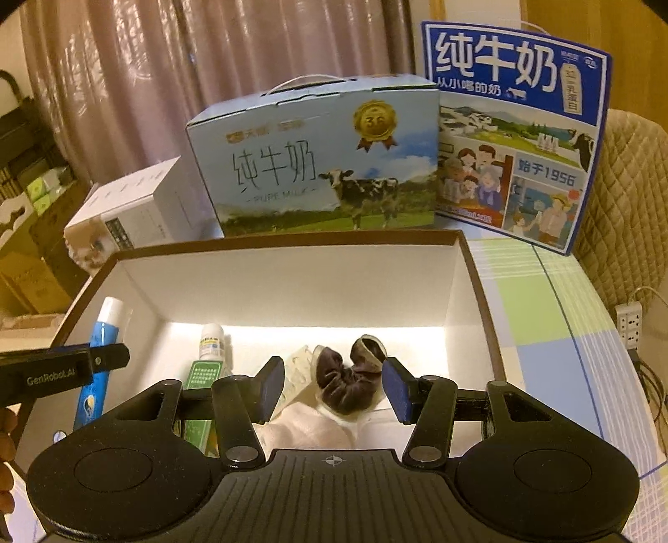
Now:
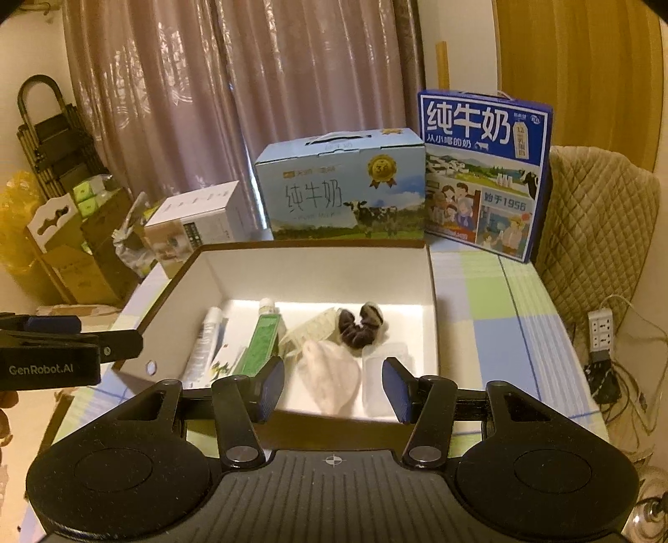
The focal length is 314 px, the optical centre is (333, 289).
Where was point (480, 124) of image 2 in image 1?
[514, 64]
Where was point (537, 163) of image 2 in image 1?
[592, 122]
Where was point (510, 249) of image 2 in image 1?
[550, 237]
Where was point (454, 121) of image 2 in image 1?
[476, 59]
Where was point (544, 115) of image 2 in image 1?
[602, 58]
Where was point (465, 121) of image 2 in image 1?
[492, 59]
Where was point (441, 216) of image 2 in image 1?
[456, 191]
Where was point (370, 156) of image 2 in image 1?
[356, 102]
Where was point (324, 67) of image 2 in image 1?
[297, 30]
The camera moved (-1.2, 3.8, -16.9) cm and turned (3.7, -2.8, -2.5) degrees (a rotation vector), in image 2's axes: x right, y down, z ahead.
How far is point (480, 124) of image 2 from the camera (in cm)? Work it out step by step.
Same point in image 1: (514, 64)
Lens distortion: too large to triangulate
Depth by eye ≈ 40.8 cm
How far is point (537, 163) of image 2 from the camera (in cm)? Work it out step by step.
Same point in image 1: (592, 122)
Lens distortion: too large to triangulate
Depth by eye ≈ 38.2 cm
